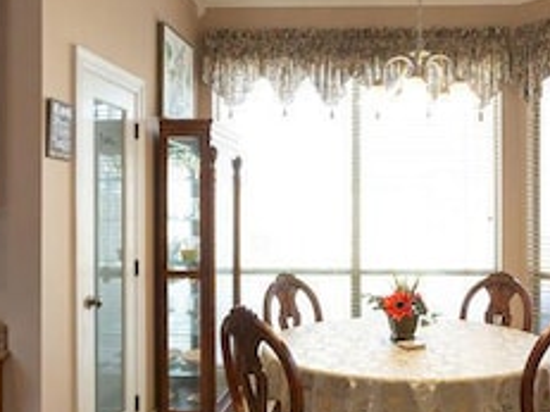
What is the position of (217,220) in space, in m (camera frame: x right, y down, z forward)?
(-0.34, 0.10, 4.18)

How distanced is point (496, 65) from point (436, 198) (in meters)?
1.05

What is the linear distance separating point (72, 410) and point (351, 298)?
2396 millimetres

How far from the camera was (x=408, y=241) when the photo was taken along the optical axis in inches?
191

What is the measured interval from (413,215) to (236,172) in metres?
1.38

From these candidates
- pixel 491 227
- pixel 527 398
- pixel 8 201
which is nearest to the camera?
pixel 527 398

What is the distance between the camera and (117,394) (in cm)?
366

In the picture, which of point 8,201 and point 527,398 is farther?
point 8,201

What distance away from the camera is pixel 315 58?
15.7 feet

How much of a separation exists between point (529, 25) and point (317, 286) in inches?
97.5

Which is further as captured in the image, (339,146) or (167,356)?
(339,146)

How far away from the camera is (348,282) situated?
492 centimetres

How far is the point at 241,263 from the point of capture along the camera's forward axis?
488cm

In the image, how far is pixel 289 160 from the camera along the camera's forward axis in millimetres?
4986

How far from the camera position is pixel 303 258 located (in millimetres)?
4971

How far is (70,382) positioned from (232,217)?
67.7 inches

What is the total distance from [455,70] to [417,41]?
499 millimetres

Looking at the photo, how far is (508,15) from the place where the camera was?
185 inches

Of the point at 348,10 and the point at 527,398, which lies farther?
the point at 348,10

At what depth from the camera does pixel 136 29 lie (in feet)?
12.7

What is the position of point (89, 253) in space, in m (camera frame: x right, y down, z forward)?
(-0.88, 0.24, 3.25)

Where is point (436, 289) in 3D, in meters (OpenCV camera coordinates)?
(1.24, 0.63, 4.80)

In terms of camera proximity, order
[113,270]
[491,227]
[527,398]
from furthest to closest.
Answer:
[491,227] > [113,270] > [527,398]
